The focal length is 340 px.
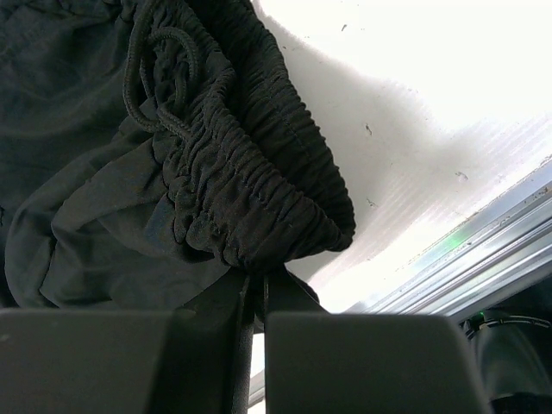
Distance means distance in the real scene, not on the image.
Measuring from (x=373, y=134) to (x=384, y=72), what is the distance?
34 mm

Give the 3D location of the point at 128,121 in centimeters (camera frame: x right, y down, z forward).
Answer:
(-9.9, -6.1, 22.5)

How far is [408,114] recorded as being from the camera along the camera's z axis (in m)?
0.19

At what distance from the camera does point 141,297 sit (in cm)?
28.1

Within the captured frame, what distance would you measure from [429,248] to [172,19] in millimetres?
208

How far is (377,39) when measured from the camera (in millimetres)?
175

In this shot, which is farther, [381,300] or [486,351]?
[381,300]

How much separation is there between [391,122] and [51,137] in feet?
0.78

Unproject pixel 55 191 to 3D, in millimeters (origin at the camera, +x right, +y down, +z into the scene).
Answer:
(-172, -16, 260)

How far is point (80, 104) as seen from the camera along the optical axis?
233mm

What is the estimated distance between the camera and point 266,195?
0.12 metres

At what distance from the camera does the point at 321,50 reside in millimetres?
186

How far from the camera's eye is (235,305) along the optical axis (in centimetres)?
8.2

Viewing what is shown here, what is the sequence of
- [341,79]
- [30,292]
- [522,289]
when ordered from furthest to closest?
[30,292], [522,289], [341,79]

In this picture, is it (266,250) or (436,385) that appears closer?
(436,385)

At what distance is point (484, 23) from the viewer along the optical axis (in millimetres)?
157

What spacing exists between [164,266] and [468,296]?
22.8cm

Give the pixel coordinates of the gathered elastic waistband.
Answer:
(250, 181)
